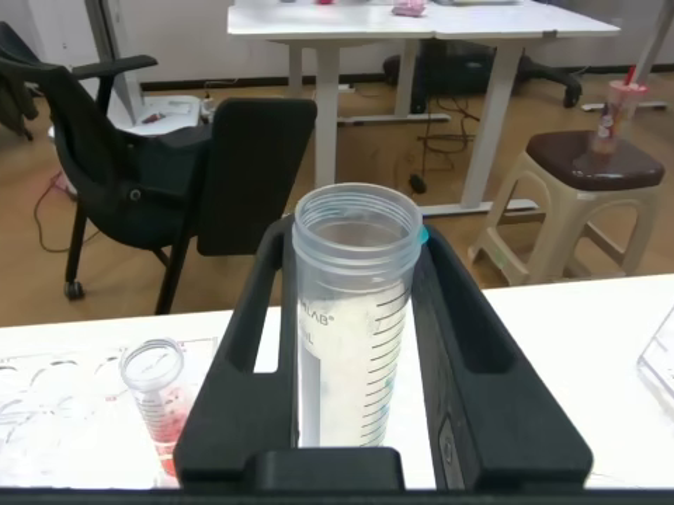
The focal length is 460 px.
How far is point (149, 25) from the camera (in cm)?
274.0
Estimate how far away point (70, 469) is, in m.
0.292
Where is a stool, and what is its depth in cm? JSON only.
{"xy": [589, 181], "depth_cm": 113.9}
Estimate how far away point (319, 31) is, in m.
1.271
